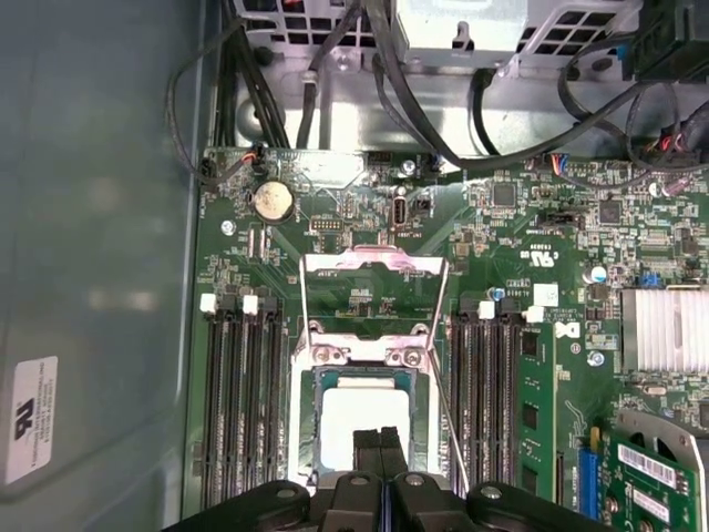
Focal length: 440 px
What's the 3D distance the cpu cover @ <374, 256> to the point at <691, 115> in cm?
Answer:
18.0
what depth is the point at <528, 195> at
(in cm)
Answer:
23.7
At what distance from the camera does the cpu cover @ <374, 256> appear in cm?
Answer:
23.1
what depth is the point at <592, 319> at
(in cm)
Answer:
23.0
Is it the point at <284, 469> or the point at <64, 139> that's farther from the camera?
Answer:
point at <284, 469>
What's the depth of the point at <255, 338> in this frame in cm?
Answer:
22.4
